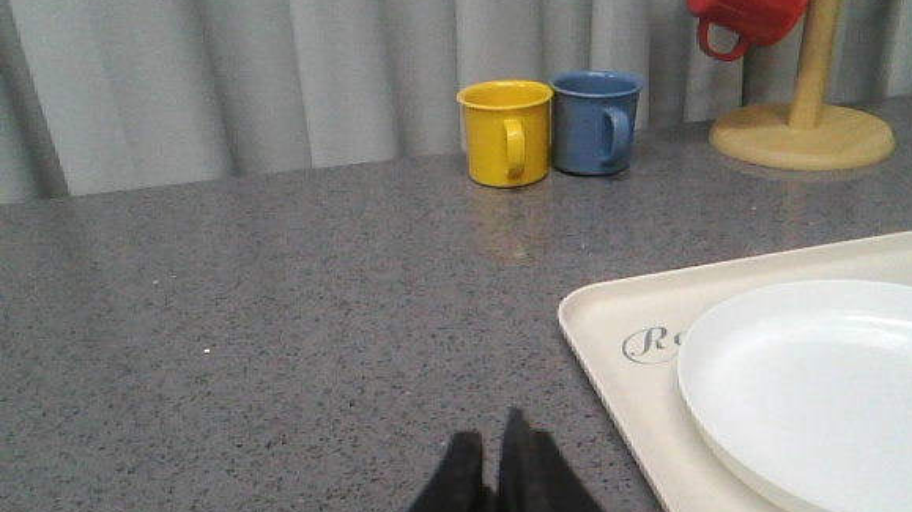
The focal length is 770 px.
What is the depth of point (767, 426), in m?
0.35
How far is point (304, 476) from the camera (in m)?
0.34
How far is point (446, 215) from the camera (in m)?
0.58
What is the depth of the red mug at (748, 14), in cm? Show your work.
Real span ≈ 7.6 cm
Opposite edges: (695, 14), (800, 14)
Apparent span = 800 - 695 = 105 px
Depth = focal length * real span / apparent span = 770 * 7.6 / 105 = 55.7 cm
